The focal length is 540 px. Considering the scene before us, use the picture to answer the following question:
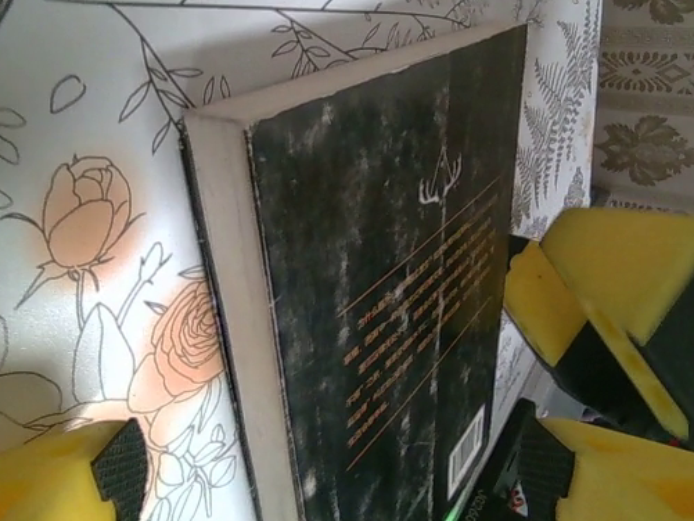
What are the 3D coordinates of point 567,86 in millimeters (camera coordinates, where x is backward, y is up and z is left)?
(-293, 94, -119)

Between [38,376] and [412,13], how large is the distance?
0.133 metres

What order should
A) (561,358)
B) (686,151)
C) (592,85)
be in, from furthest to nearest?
(686,151), (592,85), (561,358)

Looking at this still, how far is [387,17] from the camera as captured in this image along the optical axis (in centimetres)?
14.5

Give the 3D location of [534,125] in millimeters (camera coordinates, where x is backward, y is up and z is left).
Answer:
(-266, 66, -91)

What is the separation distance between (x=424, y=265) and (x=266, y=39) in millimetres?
80

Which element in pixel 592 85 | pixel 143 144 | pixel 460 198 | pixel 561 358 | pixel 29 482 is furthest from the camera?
pixel 592 85

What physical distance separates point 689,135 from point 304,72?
396 millimetres

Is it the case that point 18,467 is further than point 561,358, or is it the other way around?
point 561,358

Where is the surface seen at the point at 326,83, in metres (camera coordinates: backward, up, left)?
(-0.113, 0.037, 0.004)

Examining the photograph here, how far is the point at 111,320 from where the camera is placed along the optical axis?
98mm

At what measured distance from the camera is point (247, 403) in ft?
0.430

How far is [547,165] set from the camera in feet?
0.993

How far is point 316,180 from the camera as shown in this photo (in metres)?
0.109

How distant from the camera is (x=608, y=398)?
22.9 centimetres

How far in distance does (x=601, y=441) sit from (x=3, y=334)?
0.094m

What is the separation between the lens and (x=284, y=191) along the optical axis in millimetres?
101

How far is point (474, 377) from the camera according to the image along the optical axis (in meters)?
0.236

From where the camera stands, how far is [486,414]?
10.68 inches

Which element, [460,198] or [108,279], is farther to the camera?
[460,198]

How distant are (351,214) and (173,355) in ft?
0.161

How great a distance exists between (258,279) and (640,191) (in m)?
0.454
